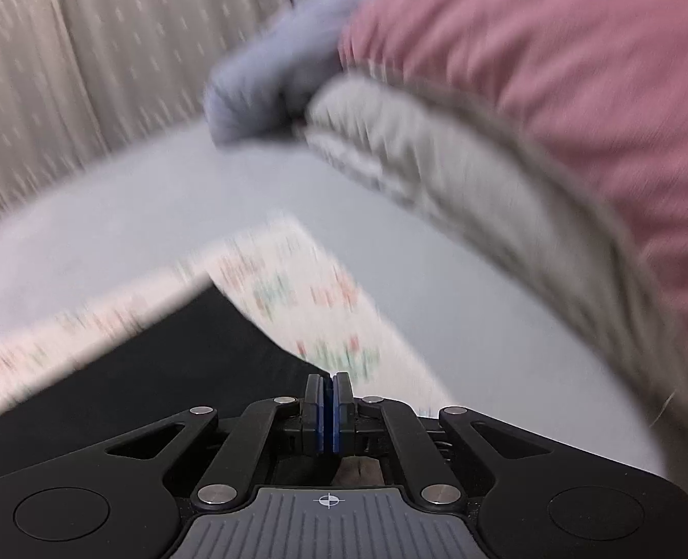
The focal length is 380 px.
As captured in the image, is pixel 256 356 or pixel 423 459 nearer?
pixel 423 459

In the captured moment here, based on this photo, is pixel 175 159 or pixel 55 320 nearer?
pixel 55 320

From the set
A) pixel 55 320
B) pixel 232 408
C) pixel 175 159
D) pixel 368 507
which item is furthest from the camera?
pixel 175 159

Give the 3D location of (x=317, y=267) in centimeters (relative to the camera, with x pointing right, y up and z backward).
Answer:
(-1.9, 0.8, -27.4)

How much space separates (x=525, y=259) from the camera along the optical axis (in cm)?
20.5

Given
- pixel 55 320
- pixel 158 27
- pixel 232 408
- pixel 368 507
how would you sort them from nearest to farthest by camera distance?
pixel 368 507, pixel 232 408, pixel 55 320, pixel 158 27

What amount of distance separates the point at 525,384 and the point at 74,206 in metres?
0.748

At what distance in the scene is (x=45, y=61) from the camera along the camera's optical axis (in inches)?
44.93

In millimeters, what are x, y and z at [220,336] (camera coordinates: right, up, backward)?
(-79, -36, -234)

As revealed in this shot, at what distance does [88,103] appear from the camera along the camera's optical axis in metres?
1.377

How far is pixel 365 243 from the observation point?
0.958 ft

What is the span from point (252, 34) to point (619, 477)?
6.621ft

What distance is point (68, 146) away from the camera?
1.417 metres

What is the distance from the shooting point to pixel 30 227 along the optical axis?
1.870ft

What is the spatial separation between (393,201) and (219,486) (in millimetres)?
313

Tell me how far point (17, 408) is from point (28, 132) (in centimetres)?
189.7

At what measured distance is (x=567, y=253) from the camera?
0.168 meters

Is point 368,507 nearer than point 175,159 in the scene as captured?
Yes

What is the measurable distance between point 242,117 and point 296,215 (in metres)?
0.324

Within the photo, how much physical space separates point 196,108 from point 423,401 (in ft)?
6.232

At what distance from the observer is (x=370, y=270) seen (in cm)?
26.4

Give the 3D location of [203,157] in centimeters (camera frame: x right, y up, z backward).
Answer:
(-23.6, 20.9, -59.8)

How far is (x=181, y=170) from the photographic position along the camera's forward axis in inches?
22.30
